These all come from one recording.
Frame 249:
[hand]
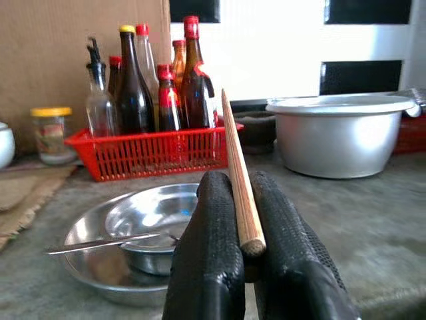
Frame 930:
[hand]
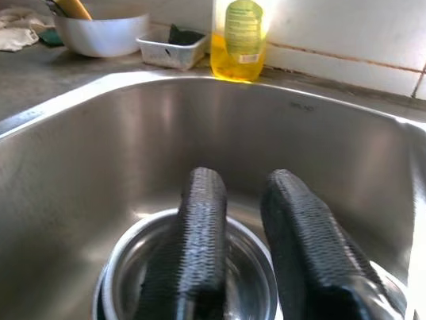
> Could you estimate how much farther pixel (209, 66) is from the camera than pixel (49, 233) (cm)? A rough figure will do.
about 11cm
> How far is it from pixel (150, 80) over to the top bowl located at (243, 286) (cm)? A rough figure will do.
about 26cm
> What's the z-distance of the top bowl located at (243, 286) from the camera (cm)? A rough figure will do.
about 33cm
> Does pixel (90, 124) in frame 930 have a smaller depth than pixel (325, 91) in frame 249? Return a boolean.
true
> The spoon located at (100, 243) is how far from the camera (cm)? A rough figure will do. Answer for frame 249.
about 21cm
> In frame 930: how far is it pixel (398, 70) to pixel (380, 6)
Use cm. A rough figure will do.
about 8cm
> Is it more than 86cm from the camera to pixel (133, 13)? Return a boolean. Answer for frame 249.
false
